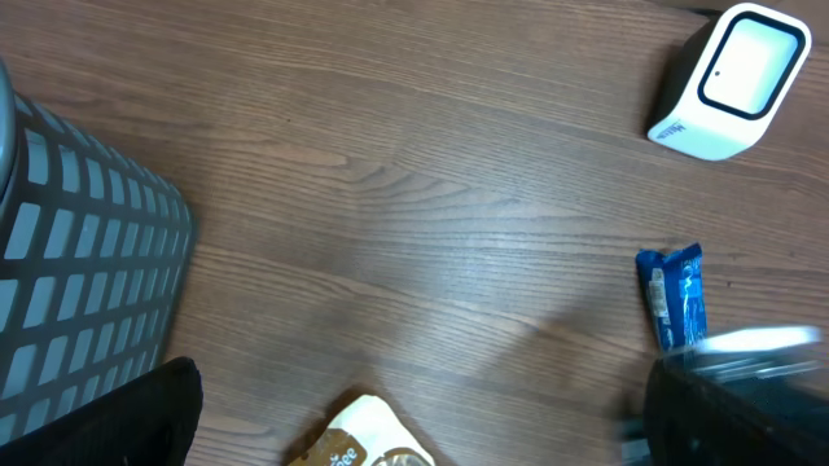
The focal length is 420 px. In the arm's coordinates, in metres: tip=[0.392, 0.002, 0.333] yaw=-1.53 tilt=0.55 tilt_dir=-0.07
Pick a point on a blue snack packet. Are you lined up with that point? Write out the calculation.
Blue snack packet: at (669, 272)
Spot straight below the gripper: (391, 295)
Gap right in the image ≈ 0.276 m
Gap up in the image ≈ 0.028 m
Image right, in the arm's axes = (cos(yaw), sin(yaw)) = (cos(-1.53), sin(-1.53)) = (0.041, -0.999)
Image up, in the arm's axes = (-sin(yaw), cos(yaw)) = (0.999, 0.041)
Move = gap right * image right + gap up * image up = 0.276 * (0.041, -0.999) + 0.028 * (0.999, 0.041) = (0.039, -0.275) m
New position = tip + move = (0.392, 0.002) + (0.039, -0.275) = (0.431, -0.273) m
Distance to move = sqrt(0.039^2 + (-0.275)^2) = 0.278 m
Lined up (within 0.02 m)? 0.278 >= 0.02, so no
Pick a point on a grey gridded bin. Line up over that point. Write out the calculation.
Grey gridded bin: at (96, 219)
Spot straight below the gripper: (391, 295)
Gap right in the image ≈ -0.175 m
Gap up in the image ≈ 0.052 m
Image right, in the arm's axes = (cos(yaw), sin(yaw)) = (cos(-1.53), sin(-1.53)) = (0.041, -0.999)
Image up, in the arm's axes = (-sin(yaw), cos(yaw)) = (0.999, 0.041)
Move = gap right * image right + gap up * image up = -0.175 * (0.041, -0.999) + 0.052 * (0.999, 0.041) = (0.045, 0.177) m
New position = tip + move = (0.392, 0.002) + (0.045, 0.177) = (0.437, 0.179) m
Distance to move = sqrt(0.045^2 + 0.177^2) = 0.183 m
Lined up before the move (within 0.02 m)? 0.183 >= 0.02, so no
